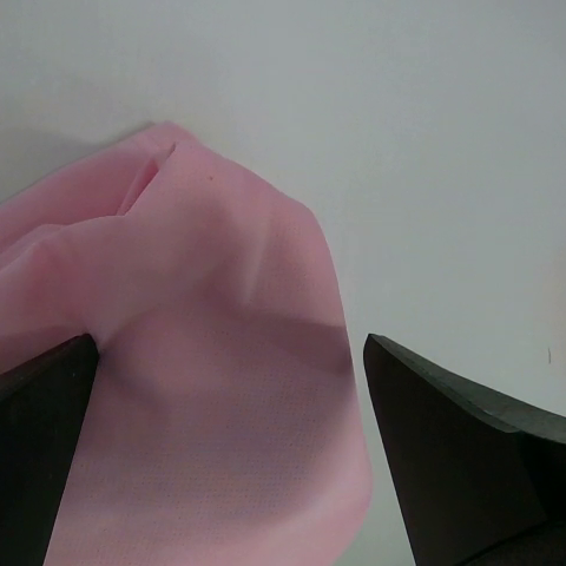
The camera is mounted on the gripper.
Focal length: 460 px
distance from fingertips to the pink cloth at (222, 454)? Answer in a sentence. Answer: The straight-line distance between the gripper tips and the pink cloth at (222, 454) is 3.6 centimetres.
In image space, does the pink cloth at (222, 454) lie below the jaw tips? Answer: Yes.
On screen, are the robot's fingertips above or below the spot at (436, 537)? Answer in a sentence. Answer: In the photo, the robot's fingertips are above the spot at (436, 537).
